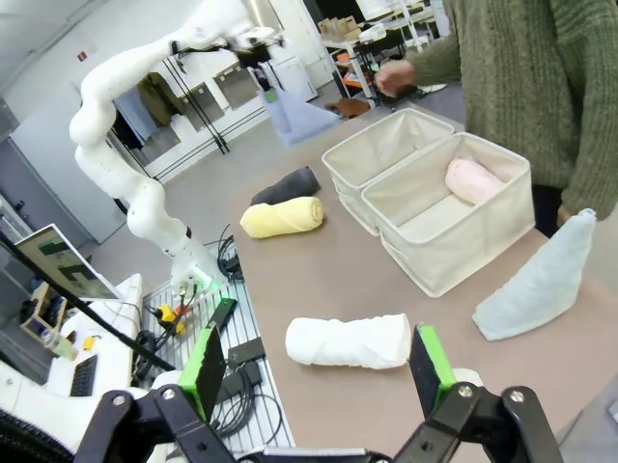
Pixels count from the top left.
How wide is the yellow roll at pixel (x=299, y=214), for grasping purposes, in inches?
Around 3.2 inches, I'd say.

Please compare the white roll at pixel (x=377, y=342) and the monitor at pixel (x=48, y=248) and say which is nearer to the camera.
Pretty sure it's the white roll.

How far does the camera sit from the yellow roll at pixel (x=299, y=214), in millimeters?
Roughly 870 millimeters.

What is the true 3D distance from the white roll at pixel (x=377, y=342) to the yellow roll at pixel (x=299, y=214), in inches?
The distance is about 17.2 inches.

